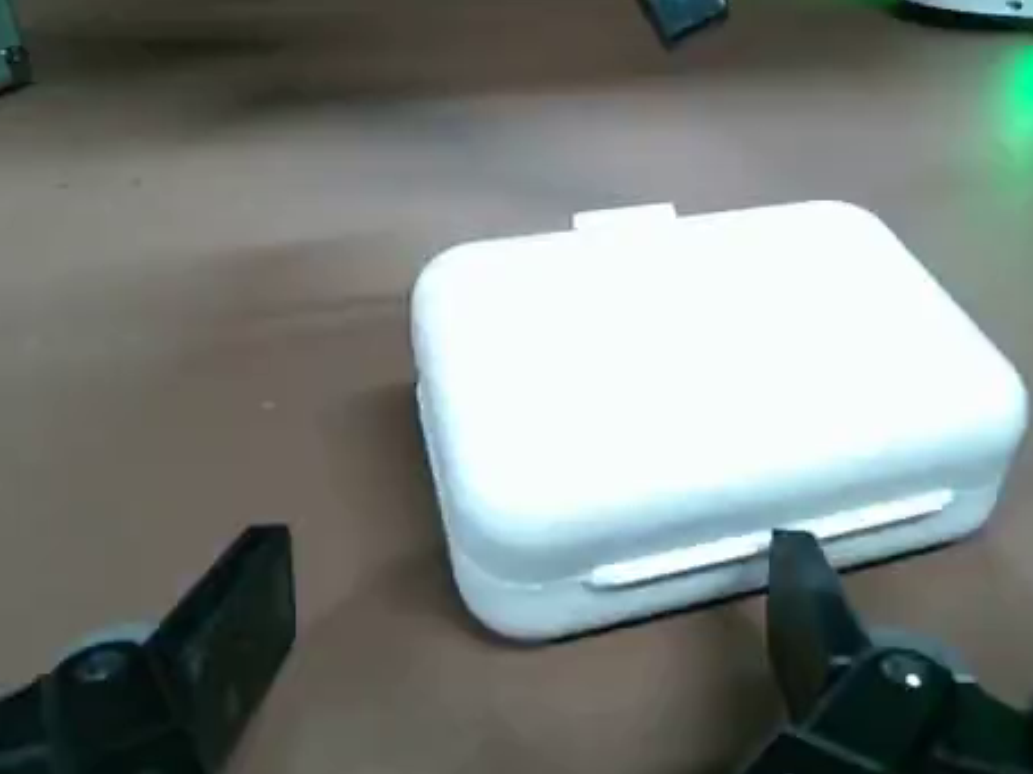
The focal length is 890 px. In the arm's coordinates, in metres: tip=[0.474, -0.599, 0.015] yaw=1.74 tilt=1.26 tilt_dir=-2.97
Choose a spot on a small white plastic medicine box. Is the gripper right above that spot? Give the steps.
Small white plastic medicine box: pixel (656, 388)
Spot straight below the gripper: (535, 544)
Error right in the image ~ 0.021 m
Error up in the image ~ 0.011 m
Image right, in the arm's axes = (cos(yaw), sin(yaw)) = (cos(1.74), sin(1.74)) = (-0.168, 0.986)
Image up, in the arm's axes = (-sin(yaw), cos(yaw)) = (-0.986, -0.168)
Move = error right * image right + error up * image up = 0.021 * (-0.168, 0.986) + 0.011 * (-0.986, -0.168) = (-0.014, 0.019) m
Goal = tip + move = (0.474, -0.599) + (-0.014, 0.019) = (0.460, -0.580) m
Length of the move = sqrt((-0.014)**2 + 0.019**2) = 0.024 m
Lined up (within 0.02 m)? 0.024 >= 0.02, so no
